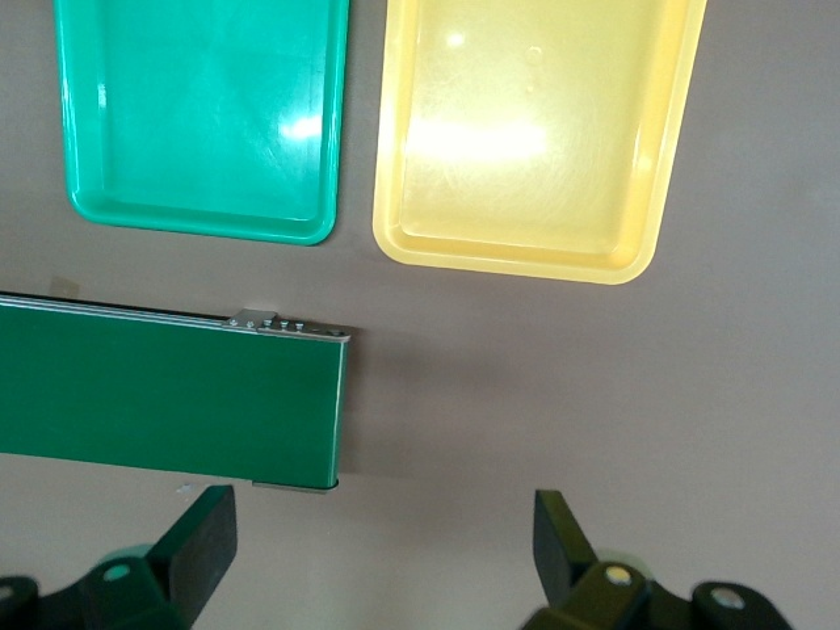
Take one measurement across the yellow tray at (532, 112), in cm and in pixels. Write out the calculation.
Actual size ≈ 26.3 cm
Opposite edges: (381, 123), (674, 143)
Size in pixels = √((674 − 381)² + (143 − 123)²) = 294 px
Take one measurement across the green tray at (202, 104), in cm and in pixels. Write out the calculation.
Actual size ≈ 25.2 cm
Opposite edges: (63, 122), (340, 122)
Size in pixels = 340 − 63 = 277 px
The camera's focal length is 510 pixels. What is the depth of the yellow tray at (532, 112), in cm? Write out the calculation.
Distance from the camera = focal length × actual size ÷ size in pixels = 510 × 26.3 ÷ 294 = 45.6 cm
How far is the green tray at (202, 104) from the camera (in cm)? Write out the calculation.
Distance from the camera = focal length × actual size ÷ size in pixels = 510 × 25.2 ÷ 277 = 46.4 cm
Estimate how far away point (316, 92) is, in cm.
46.9
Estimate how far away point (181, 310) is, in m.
0.525
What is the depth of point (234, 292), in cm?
51.9
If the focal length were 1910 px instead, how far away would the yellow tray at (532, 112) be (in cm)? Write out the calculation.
Distance from the camera = focal length × actual size ÷ size in pixels = 1910 × 26.3 ÷ 294 = 170.9 cm
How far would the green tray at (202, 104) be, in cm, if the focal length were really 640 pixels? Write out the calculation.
Distance from the camera = focal length × actual size ÷ size in pixels = 640 × 25.2 ÷ 277 = 58.2 cm
